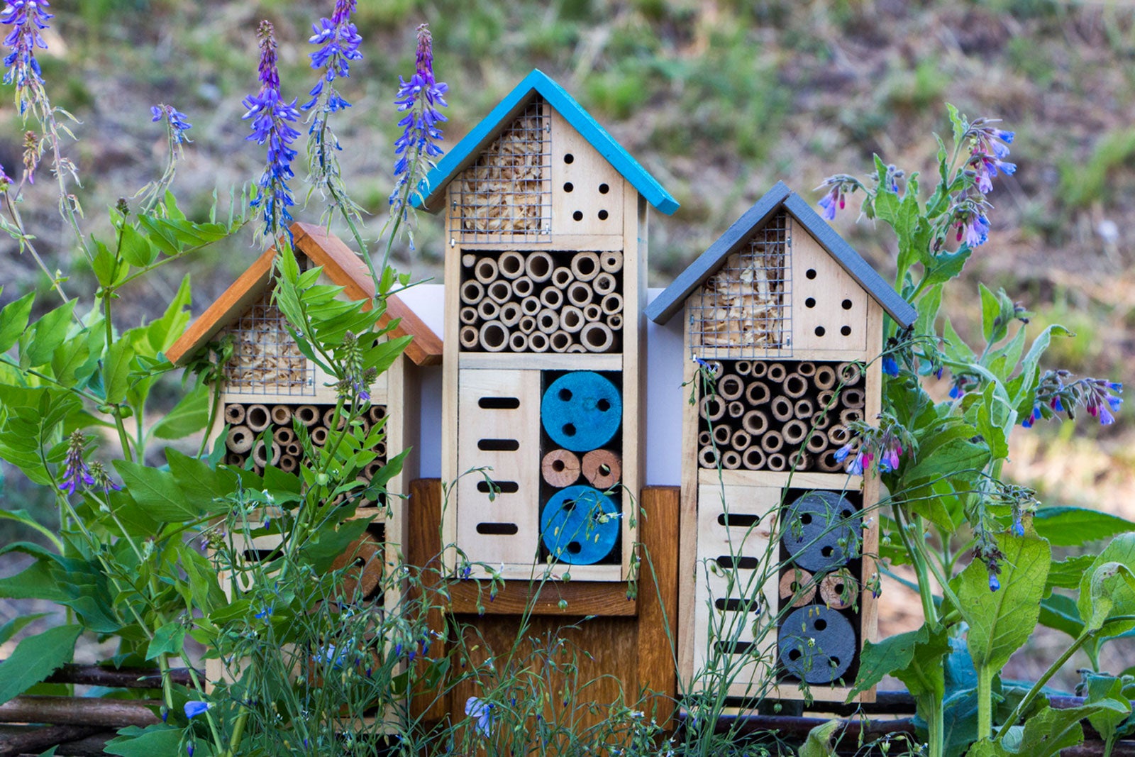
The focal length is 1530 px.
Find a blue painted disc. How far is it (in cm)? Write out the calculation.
Position in the image: (579, 526)
Edge pixels: (576, 564), (584, 486)
Span in the image = √((584 − 576)² + (564 − 486)²) = 78 px
True span ≈ 4.4 cm
Distance from the camera = focal length × true span / span in the image = 1530 × 4.4 / 78 = 86.3 cm
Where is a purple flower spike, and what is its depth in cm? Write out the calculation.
Position in the image: (272, 135)
Edge pixels: (266, 22), (275, 240)
Span in the image = √((275 − 266)² + (240 − 22)²) = 218 px
True span ≈ 11.1 cm
Distance from the camera = focal length × true span / span in the image = 1530 × 11.1 / 218 = 77.9 cm
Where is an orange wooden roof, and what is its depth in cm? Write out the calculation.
Position in the image: (334, 272)
Edge pixels: (191, 323), (440, 340)
Span in the image = √((440 − 191)² + (340 − 323)²) = 250 px
True span ≈ 14.2 cm
Distance from the camera = focal length × true span / span in the image = 1530 × 14.2 / 250 = 86.9 cm
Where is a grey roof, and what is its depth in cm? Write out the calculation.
Position in the image: (755, 223)
Edge pixels: (694, 261), (916, 311)
Span in the image = √((916 − 694)² + (311 − 261)²) = 228 px
True span ≈ 12.5 cm
Distance from the camera = focal length × true span / span in the image = 1530 × 12.5 / 228 = 83.9 cm
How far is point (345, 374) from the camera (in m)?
0.750
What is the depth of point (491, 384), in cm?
86.6
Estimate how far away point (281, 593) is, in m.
0.758
